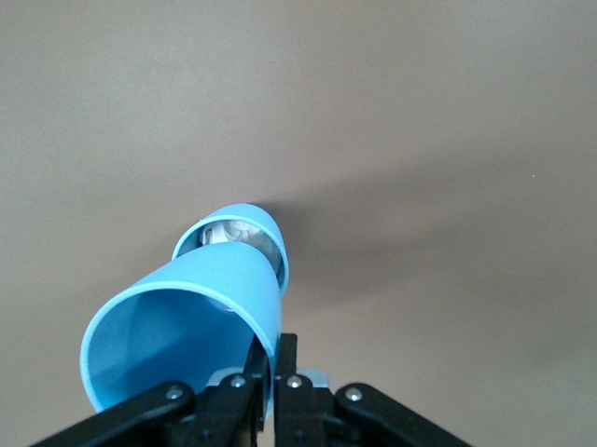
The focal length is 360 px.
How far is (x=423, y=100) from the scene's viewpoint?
322mm

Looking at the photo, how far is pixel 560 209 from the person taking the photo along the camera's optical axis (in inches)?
13.79

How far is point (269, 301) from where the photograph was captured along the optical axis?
167 mm

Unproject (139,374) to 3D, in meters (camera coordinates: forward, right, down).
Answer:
(0.171, -0.077, 0.072)

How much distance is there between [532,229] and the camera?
0.354 metres

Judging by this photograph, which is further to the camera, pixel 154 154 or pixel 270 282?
pixel 154 154

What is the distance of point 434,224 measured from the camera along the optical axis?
0.349m

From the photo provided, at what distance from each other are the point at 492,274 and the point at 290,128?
24.9 centimetres

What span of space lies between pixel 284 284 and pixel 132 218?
0.162 metres

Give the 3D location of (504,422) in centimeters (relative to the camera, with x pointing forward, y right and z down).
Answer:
(40.8, 23.2, 22.6)

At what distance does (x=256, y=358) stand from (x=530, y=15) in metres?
0.360

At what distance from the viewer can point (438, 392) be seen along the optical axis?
39.5 centimetres

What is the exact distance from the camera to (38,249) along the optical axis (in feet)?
1.124

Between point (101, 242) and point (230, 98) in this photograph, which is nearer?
point (230, 98)

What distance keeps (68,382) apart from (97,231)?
17.2cm

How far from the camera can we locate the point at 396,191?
0.340 meters

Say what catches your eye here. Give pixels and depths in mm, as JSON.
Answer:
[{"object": "blue cup", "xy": [187, 326], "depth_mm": 214}]

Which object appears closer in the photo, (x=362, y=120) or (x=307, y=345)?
(x=362, y=120)
